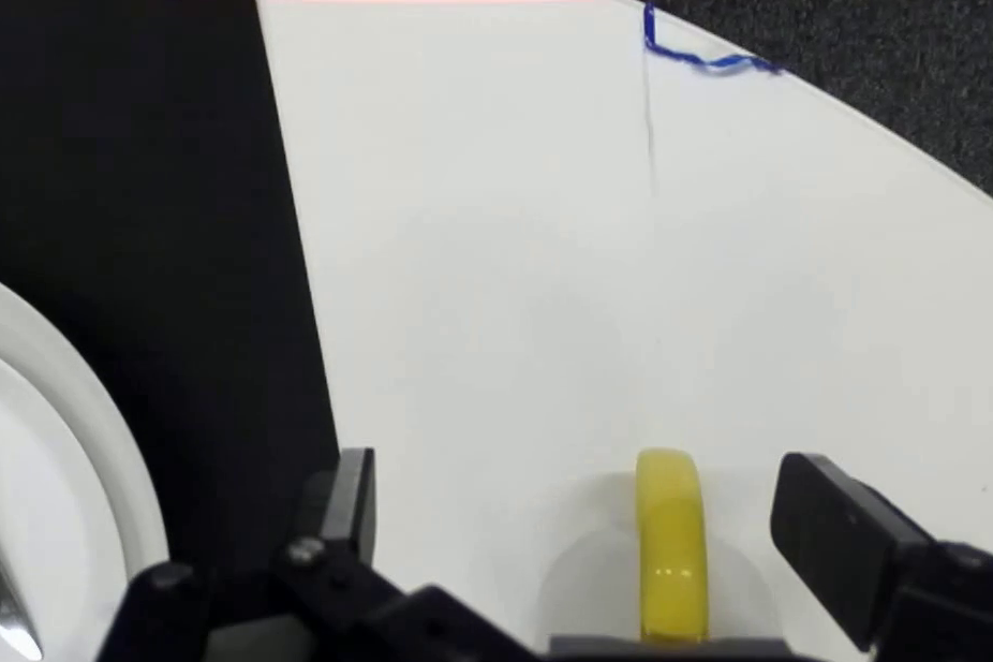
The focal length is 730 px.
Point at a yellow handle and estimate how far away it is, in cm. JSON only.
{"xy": [666, 470], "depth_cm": 20.2}
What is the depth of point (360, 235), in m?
0.255
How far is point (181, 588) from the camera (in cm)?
10.5
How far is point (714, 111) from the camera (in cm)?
21.9
